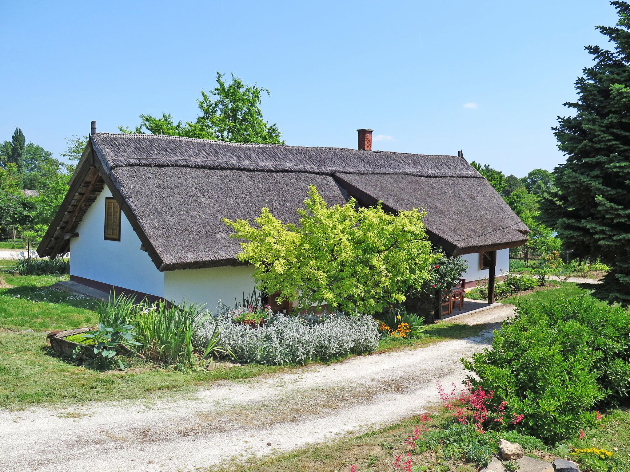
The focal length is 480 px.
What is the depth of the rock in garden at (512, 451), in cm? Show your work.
Edges: (499, 450), (523, 450)
Physical size ~ 27.0 cm
Size in the image = 523 - 499 = 24 px
Distance = focal length * physical size / size in the image = 480 * 27.0 / 24 = 540.0 cm
